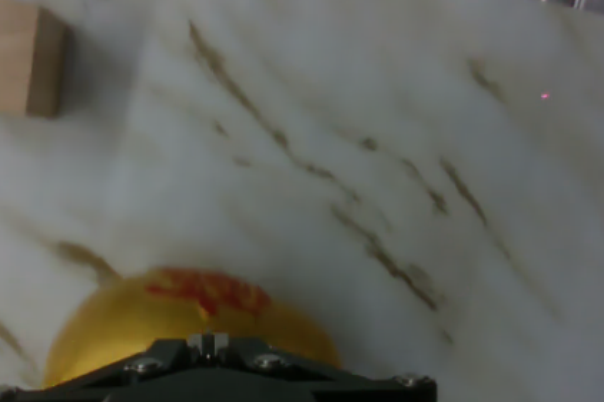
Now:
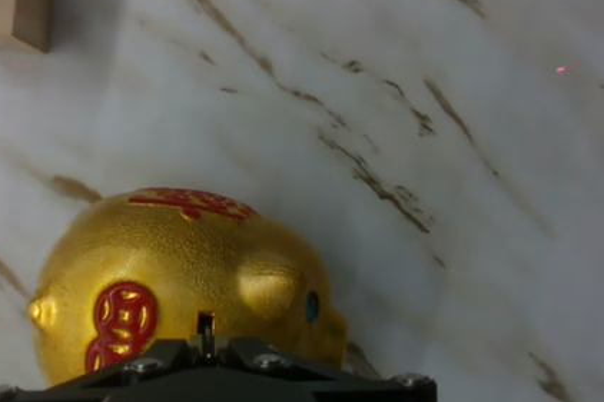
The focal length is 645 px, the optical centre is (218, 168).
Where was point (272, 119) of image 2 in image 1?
[285, 193]
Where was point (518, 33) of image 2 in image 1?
[535, 117]
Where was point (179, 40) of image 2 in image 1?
[193, 110]
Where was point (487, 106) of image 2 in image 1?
[501, 189]
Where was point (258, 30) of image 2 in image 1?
[273, 103]
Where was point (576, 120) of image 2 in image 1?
[588, 206]
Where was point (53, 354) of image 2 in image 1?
out of view
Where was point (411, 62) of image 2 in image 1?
[427, 141]
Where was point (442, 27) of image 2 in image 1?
[460, 108]
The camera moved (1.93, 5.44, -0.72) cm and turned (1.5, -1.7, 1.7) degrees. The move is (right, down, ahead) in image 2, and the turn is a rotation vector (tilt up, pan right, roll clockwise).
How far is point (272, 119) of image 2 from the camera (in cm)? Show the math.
Same point in image 1: (285, 193)
Lens distortion: small
With the camera's turn undone = (285, 193) rotated by (-1.5, 1.7, -1.7) degrees = (305, 208)
Disparity in y = 208 - 119 = 89 px
Pixels from centre = 208 - 168 = 40 px
Depth = (focal length * move down - pixels from centre * move ahead) / disparity = (645 * 5.44 - 40 * (-0.72)) / 89 = (3508.8 - (-28.8)) / 89 = 3537.6 / 89 = 39.7 cm
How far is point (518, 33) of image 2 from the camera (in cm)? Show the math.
Same point in image 1: (535, 117)
Lens distortion: small
With the camera's turn undone = (535, 117) rotated by (-1.5, 1.7, -1.7) degrees = (557, 124)
Disparity in y = 124 - 33 = 91 px
Pixels from centre = 124 - 168 = -44 px
Depth = (focal length * move down - pixels from centre * move ahead) / disparity = (645 * 5.44 - (-44) * (-0.72)) / 91 = (3508.8 - 31.68) / 91 = 3477.12 / 91 = 38.2 cm
